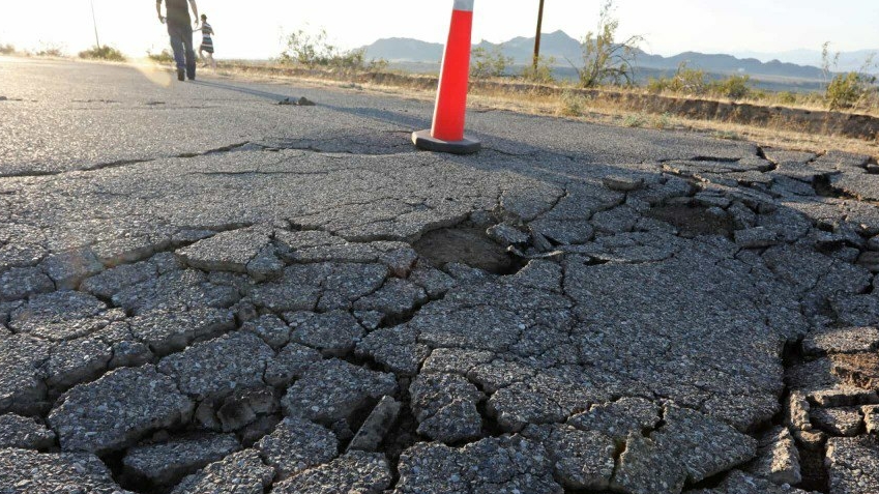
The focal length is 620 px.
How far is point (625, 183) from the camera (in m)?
3.90
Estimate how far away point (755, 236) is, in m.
3.23
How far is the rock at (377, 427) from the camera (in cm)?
174.1
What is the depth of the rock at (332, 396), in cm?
187.6
